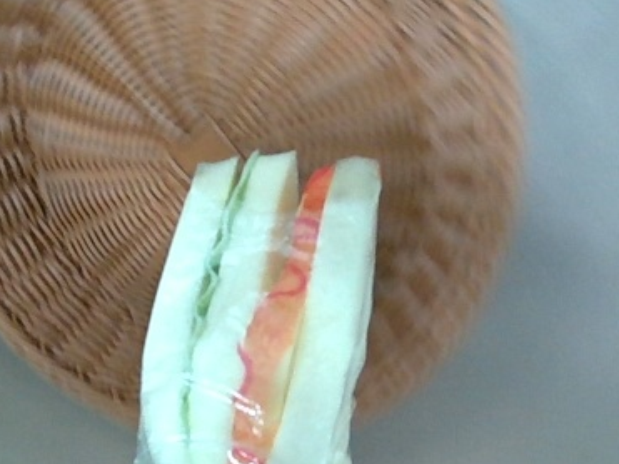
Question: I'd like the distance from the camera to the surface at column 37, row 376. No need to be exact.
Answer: In this image, the depth of the surface at column 37, row 376 is roughly 16 inches.

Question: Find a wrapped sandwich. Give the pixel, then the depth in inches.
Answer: column 259, row 369, 5 inches

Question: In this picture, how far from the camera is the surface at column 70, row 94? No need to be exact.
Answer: From the lens, the surface at column 70, row 94 is about 14 inches away.

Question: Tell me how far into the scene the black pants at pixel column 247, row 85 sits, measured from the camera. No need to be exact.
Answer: I can't spot any black pants.

